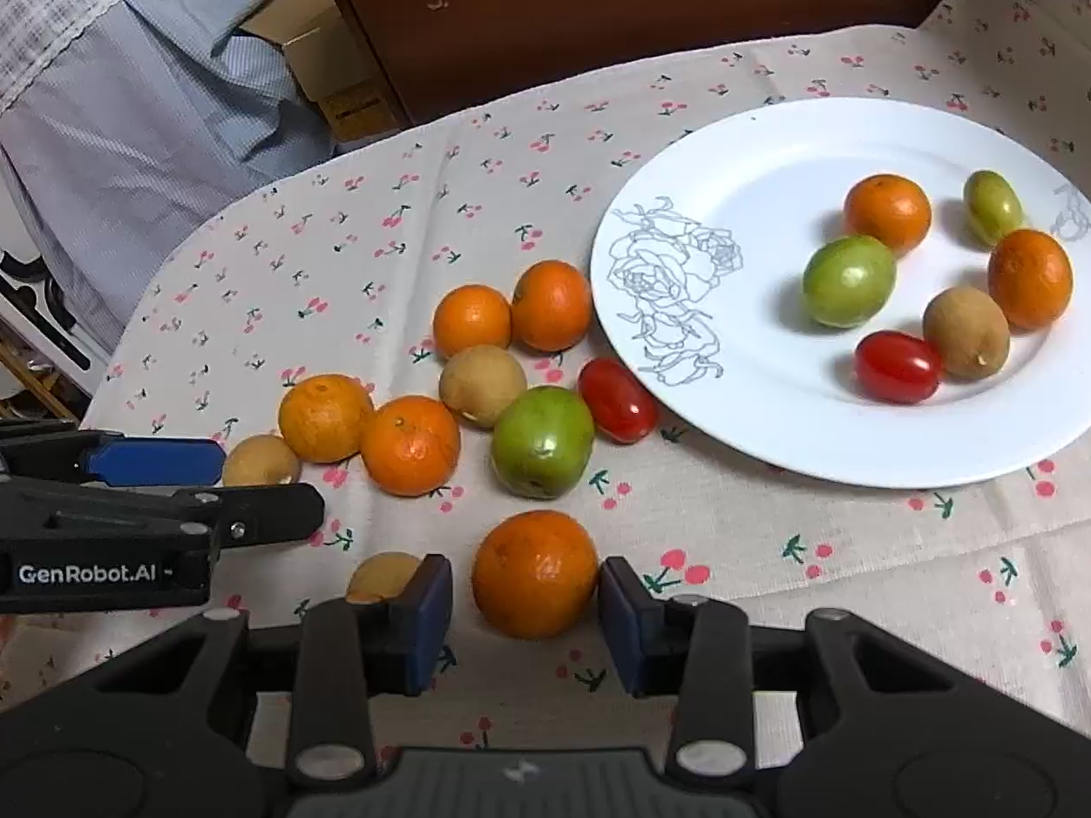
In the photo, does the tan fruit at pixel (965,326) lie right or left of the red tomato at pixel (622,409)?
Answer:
right
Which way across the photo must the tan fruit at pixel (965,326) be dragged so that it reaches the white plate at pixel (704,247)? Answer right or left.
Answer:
left
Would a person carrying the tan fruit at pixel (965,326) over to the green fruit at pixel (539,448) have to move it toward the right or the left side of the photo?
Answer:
left
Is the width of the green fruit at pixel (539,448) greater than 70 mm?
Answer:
no
